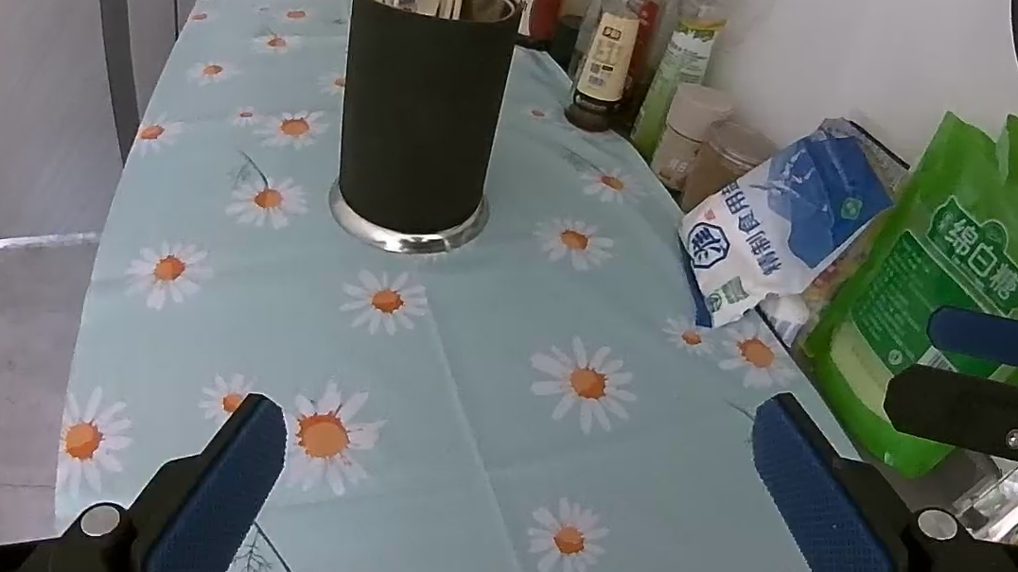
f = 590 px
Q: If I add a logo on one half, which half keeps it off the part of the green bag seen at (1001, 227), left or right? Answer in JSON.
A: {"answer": "left"}
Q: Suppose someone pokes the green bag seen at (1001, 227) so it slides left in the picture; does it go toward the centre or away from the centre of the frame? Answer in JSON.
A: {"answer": "toward the centre"}
